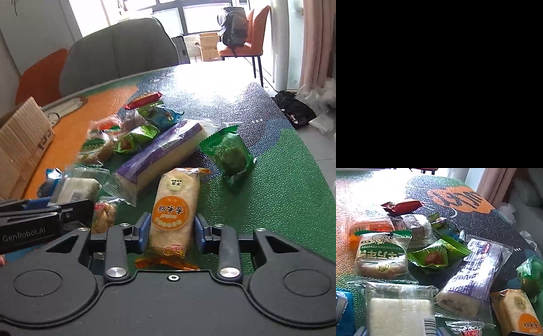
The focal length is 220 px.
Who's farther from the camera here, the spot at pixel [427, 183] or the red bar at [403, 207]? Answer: The spot at pixel [427, 183]
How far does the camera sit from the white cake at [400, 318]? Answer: ~15 cm
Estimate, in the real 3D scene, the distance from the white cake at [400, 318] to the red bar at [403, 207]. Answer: ~20 cm
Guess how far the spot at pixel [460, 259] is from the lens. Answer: ~24 cm
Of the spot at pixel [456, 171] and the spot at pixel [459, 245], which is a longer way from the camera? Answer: The spot at pixel [456, 171]
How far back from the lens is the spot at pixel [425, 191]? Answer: ~42 cm
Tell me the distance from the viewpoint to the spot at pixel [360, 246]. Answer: ~20 cm
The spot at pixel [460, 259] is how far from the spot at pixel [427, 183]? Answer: ~27 cm
